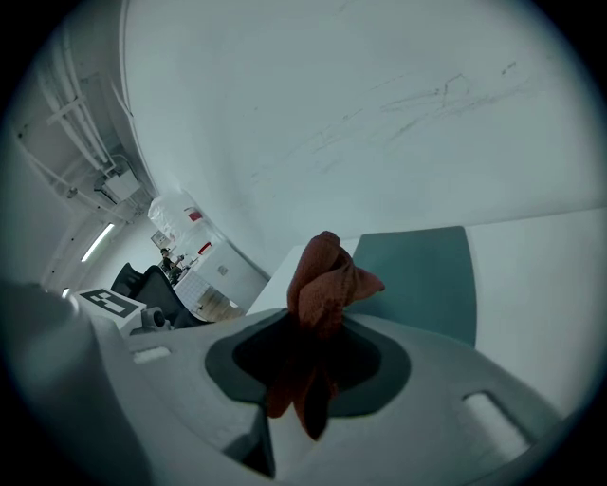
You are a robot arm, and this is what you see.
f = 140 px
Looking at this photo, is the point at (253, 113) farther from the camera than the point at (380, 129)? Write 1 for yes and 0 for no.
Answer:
1
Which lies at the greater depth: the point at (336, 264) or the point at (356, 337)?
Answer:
The point at (336, 264)
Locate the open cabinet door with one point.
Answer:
Not visible
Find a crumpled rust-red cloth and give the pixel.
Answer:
(324, 276)
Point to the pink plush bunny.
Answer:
No pink plush bunny in view
